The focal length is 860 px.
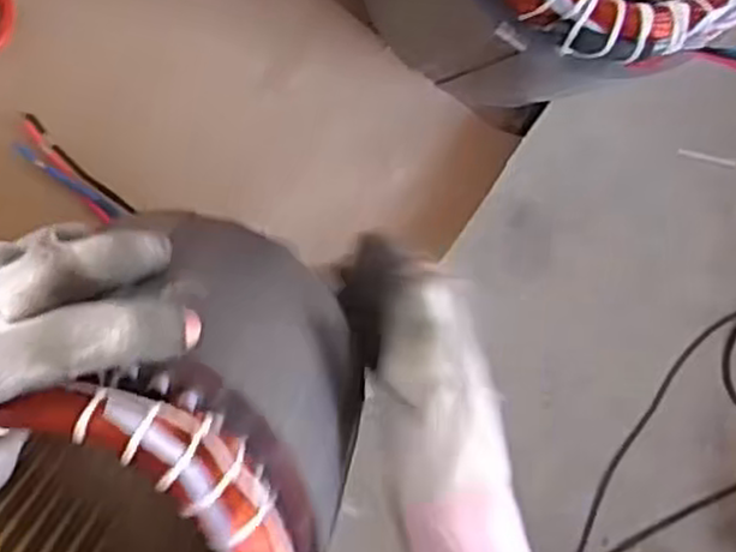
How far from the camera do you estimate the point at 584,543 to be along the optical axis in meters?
1.41

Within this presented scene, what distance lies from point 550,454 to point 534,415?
0.07 m

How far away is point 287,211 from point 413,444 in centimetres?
17.8

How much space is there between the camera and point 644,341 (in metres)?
1.43

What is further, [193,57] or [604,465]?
[604,465]

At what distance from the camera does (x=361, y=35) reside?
17.73 inches

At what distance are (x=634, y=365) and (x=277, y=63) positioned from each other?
43.71 inches

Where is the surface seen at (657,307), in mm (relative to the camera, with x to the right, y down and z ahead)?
(430, 39, 1416)

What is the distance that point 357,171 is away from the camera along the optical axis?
46.9 cm

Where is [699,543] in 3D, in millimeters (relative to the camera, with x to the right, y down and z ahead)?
(509, 410, 1528)

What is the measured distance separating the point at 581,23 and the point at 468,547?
0.19 metres

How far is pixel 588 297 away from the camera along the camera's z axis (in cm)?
145.4

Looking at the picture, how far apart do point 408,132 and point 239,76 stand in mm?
96

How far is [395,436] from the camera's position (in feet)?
1.11

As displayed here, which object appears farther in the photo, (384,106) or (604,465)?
(604,465)

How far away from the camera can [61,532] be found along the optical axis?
357 millimetres

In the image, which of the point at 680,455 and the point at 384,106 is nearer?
the point at 384,106

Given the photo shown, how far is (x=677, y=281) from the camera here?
1.38 m

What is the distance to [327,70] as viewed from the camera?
45.7cm

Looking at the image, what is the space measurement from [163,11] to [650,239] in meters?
1.04

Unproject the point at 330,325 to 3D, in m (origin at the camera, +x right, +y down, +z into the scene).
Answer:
(-0.017, 0.019, 0.352)
